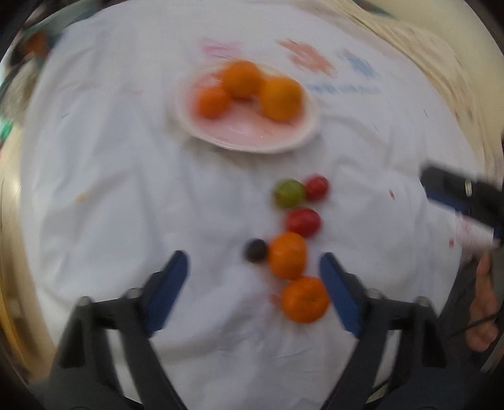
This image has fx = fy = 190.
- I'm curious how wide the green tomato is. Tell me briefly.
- I'd say 3.6 cm.
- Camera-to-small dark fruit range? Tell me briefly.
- Roughly 17.6 cm.
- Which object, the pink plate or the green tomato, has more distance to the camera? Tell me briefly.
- The pink plate is the farther one.
